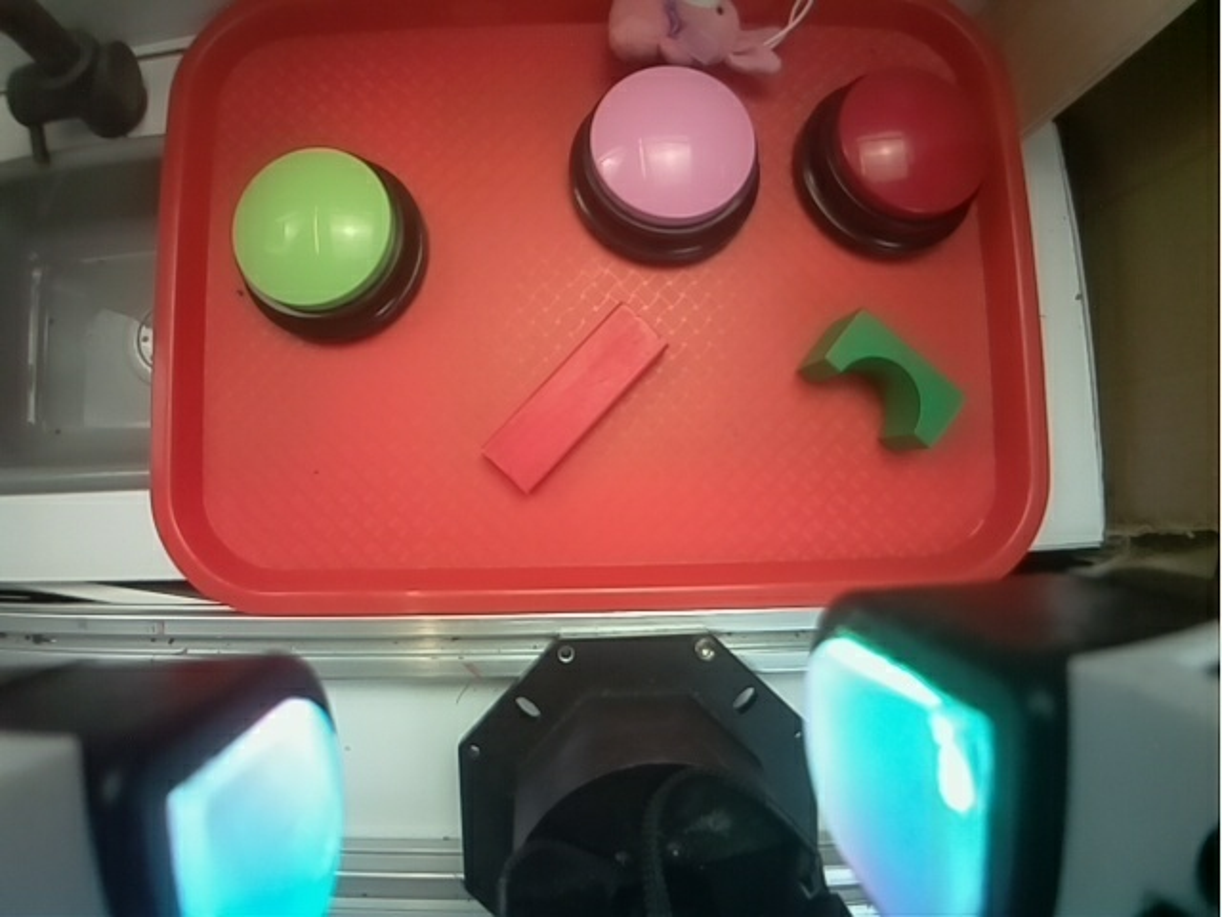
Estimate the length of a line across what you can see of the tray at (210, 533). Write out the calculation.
Actual size ~ 41.1 cm
Edges: (157, 307), (1035, 307)
Size in the image = 1035 - 157 = 878 px
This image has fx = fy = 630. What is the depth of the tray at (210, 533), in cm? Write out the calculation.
Depth = focal length * actual size / size in the image = 630 * 41.1 / 878 = 29.5 cm
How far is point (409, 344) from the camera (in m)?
0.289
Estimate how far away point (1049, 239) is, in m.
0.308
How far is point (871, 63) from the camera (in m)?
0.304
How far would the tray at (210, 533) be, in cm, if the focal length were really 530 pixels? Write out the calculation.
Depth = focal length * actual size / size in the image = 530 * 41.1 / 878 = 24.8 cm
